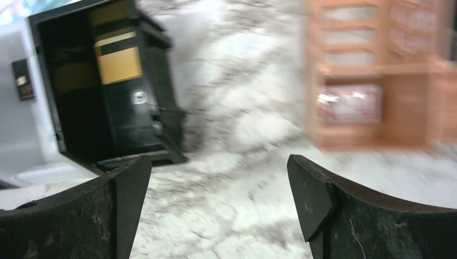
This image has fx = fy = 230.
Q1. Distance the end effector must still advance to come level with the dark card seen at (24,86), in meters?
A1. 0.18 m

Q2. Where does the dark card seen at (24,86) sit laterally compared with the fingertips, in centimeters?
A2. 29 cm to the left

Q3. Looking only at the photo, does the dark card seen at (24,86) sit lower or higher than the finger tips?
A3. higher

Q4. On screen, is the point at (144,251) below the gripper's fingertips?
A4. yes

